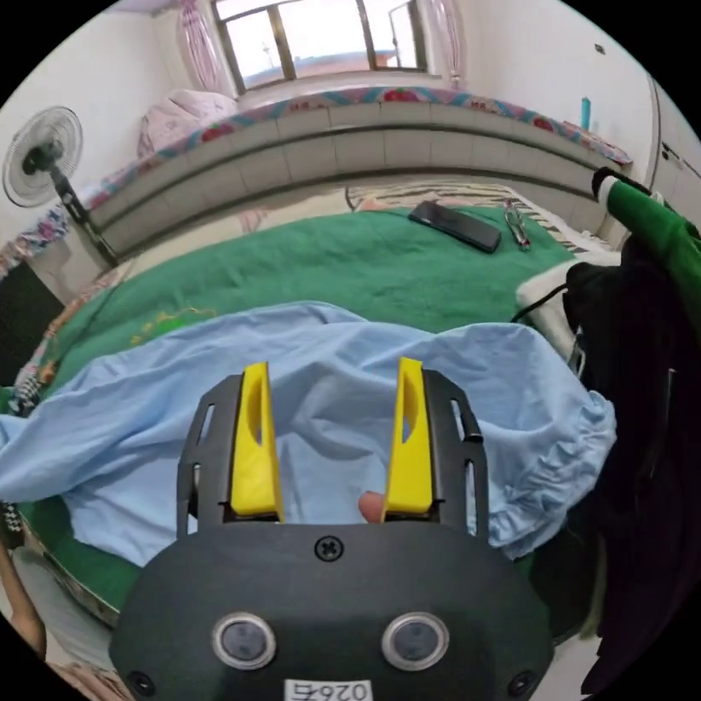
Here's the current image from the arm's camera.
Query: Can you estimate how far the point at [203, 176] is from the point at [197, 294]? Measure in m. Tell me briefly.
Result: About 1.021 m.
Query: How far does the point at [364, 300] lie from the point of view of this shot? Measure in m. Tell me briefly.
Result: 0.360 m from the camera.
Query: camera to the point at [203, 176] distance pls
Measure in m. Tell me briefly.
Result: Roughly 0.921 m from the viewpoint.
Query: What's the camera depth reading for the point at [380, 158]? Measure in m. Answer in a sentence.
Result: Its depth is about 1.002 m.
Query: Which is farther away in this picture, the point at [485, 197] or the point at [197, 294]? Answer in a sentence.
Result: I think the point at [485, 197].
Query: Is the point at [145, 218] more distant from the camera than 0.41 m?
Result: yes
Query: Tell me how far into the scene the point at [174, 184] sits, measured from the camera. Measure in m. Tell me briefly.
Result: 0.897 m, roughly.
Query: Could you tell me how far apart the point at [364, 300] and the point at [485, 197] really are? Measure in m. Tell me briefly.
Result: 0.617 m or so.
